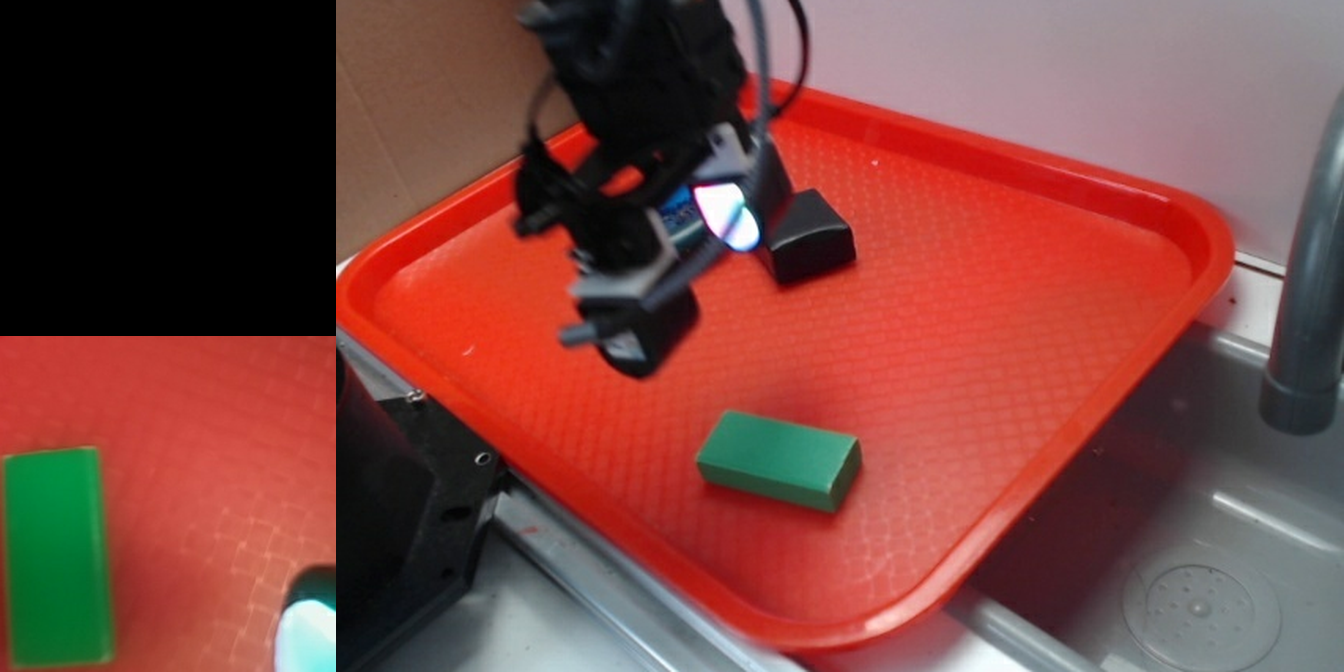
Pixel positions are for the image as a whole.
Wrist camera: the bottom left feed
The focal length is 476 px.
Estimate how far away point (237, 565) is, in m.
0.145
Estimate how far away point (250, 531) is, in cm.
14.7
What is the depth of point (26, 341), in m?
0.162
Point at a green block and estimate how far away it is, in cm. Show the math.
Position in the image: (56, 557)
Edges: (49, 452), (63, 667)
Apparent size = √((63 - 49)² + (667 - 452)²) = 215 px
True size ≈ 6.0 cm
Distance from the camera = focal length · true size / apparent size = 476 · 6.0 / 215 = 13.3 cm
